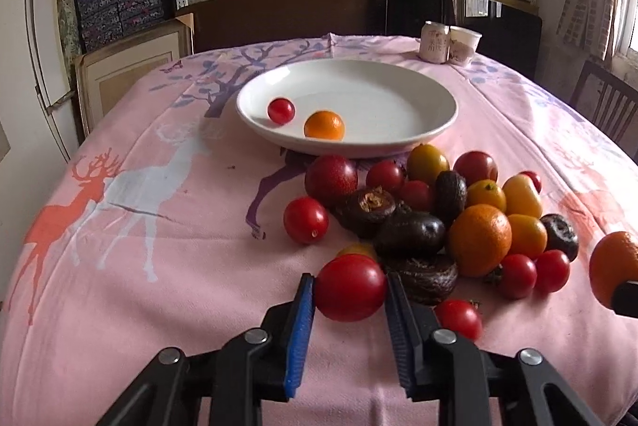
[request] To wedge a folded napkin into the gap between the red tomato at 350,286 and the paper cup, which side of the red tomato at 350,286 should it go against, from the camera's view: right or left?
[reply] right
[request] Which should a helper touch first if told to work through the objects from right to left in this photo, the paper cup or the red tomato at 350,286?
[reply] the paper cup
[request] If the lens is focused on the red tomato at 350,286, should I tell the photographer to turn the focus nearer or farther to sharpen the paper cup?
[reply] farther
